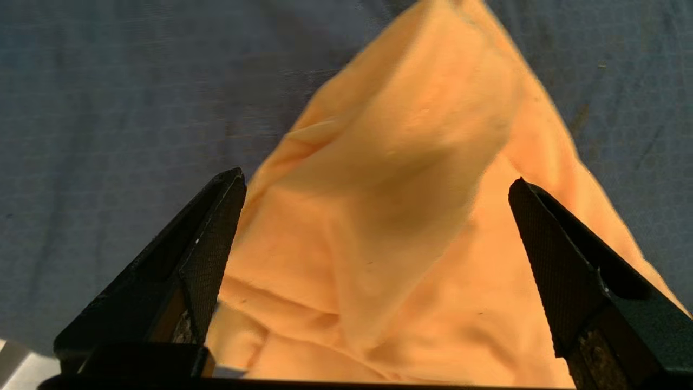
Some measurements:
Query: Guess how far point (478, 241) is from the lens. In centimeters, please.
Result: 15.3 centimetres.
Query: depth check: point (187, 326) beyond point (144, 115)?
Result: No.
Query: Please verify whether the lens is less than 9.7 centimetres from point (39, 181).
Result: No.
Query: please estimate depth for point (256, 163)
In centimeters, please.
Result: 14.5 centimetres.
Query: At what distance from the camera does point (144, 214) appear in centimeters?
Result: 14.6 centimetres.
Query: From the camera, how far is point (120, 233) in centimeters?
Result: 14.8 centimetres.
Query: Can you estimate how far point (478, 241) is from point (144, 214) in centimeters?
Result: 14.4 centimetres.
